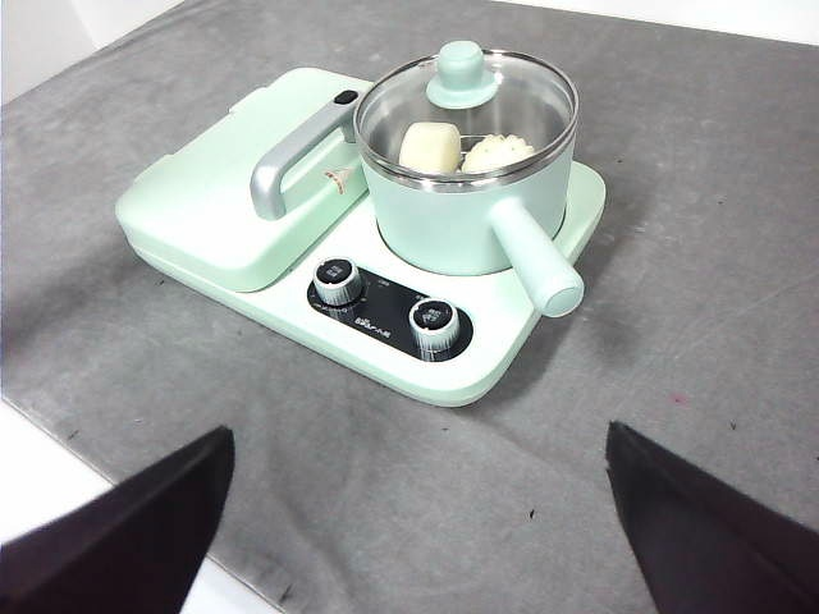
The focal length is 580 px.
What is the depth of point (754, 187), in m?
0.53
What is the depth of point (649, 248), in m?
0.49
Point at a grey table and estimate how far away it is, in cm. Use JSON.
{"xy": [717, 192], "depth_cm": 52.9}
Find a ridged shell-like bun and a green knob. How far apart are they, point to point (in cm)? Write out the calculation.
Ridged shell-like bun: pixel (498, 152), depth ≈ 41.6 cm
Green knob: pixel (461, 70), depth ≈ 37.2 cm
Offset in the image plane ≈ 5.1 cm
Depth offset = 41.6 - 37.2 = 4.4 cm
Distance = √(offset in the image plane² + depth offset²) = √(5.1² + 4.4²) = 6.7 cm
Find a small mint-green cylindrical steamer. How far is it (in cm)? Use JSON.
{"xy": [467, 179], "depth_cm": 36.0}
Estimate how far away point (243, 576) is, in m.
0.36
